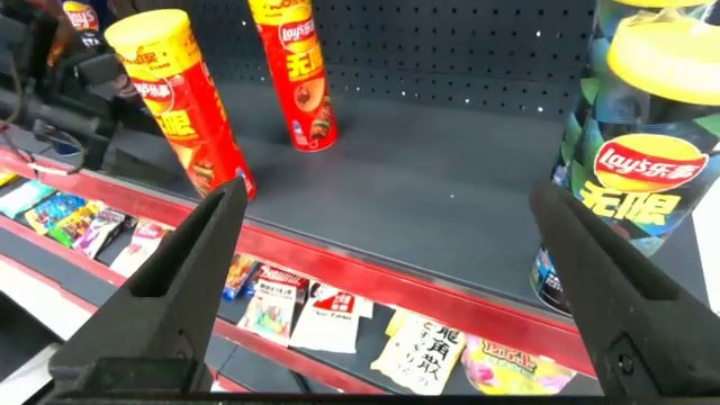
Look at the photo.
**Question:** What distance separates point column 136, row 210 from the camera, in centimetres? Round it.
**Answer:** 53

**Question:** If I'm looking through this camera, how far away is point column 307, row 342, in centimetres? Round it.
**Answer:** 75

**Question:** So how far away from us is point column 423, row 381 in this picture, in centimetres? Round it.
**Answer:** 65

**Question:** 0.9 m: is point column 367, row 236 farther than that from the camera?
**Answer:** No

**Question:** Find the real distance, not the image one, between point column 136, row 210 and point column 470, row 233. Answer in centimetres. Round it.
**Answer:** 45

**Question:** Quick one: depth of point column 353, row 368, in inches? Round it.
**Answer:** 28

